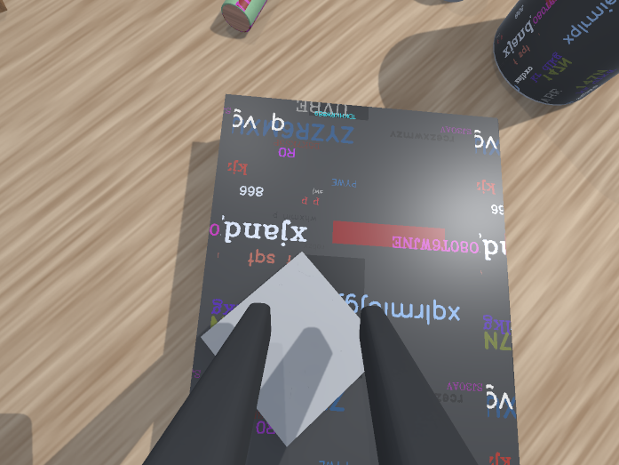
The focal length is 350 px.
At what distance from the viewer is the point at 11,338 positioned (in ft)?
0.53

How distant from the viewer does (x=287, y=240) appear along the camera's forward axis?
0.14 meters

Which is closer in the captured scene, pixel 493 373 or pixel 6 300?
pixel 493 373

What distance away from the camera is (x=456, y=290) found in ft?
0.48

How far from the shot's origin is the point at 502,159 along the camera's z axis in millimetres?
197

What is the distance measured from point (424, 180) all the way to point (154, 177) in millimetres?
134

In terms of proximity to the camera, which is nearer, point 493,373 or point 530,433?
point 493,373

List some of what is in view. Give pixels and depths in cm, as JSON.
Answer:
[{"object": "book", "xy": [375, 243], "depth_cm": 14.7}, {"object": "tile", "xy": [300, 346], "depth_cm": 13.4}]

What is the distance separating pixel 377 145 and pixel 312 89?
6.6 centimetres

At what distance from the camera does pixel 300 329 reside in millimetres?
135

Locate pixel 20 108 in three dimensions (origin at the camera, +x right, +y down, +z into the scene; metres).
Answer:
(-0.152, -0.065, 0.184)

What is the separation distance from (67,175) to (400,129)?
167mm

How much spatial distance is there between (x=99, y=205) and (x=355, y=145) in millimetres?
131

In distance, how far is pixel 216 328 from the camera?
0.13 metres

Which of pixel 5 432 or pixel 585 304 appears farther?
pixel 585 304

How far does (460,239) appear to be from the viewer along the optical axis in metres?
0.15

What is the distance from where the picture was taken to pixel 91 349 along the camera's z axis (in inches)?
6.41

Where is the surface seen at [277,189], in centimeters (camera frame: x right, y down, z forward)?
(-1.4, -1.8, 14.9)
